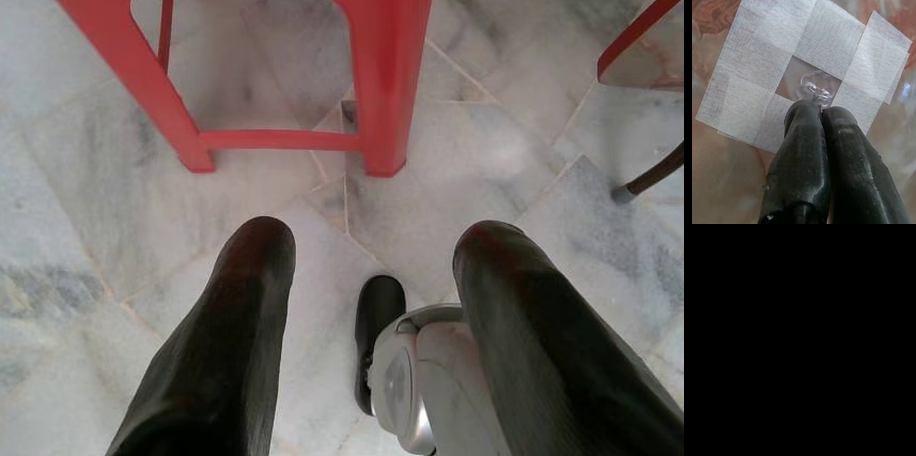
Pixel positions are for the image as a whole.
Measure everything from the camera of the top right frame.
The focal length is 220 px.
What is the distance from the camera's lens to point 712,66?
0.11 meters

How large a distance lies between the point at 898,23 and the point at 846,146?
104 millimetres

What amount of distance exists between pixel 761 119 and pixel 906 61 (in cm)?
10.1

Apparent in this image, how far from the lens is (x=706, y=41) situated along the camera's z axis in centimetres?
10.5

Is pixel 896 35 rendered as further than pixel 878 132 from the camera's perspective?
No

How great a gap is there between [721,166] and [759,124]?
1.31 inches

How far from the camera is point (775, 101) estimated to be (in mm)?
124

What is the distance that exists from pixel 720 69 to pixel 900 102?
0.12 meters

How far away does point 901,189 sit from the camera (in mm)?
189

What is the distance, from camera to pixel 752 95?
0.12m

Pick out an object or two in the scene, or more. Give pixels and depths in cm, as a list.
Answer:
- hook [814, 88]: 12.9 cm

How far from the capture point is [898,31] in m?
0.14

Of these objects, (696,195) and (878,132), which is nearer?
(696,195)

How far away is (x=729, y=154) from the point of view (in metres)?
0.13

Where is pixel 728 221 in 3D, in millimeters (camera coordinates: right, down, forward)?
(-49, 70, 143)

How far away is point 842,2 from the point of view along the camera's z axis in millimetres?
118

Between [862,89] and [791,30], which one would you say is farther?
[862,89]

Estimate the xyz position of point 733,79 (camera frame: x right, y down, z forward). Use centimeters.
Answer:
(-3.7, -1.7, 11.4)
